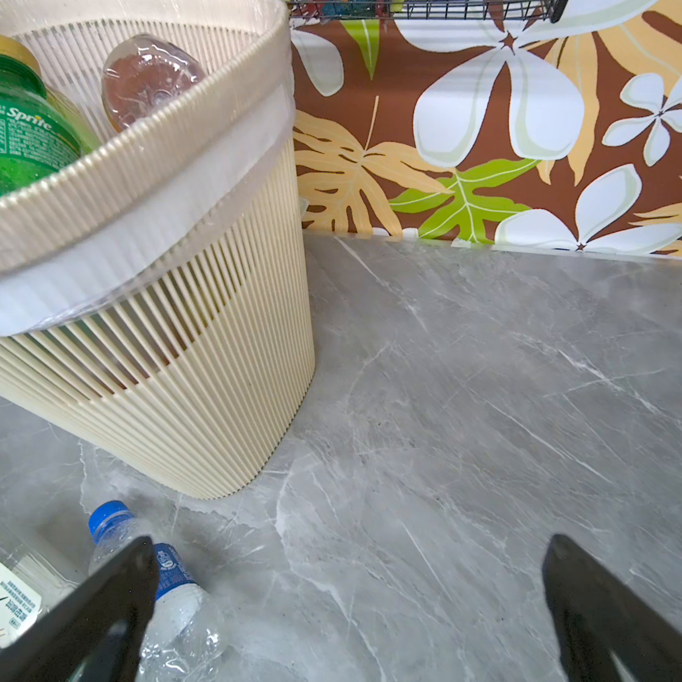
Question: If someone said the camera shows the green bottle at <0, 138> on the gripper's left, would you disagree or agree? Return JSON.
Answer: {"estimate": "agree"}

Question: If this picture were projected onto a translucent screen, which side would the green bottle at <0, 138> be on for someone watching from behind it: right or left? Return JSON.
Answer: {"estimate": "right"}

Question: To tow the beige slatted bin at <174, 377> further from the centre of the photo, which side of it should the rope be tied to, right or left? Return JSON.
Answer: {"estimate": "left"}

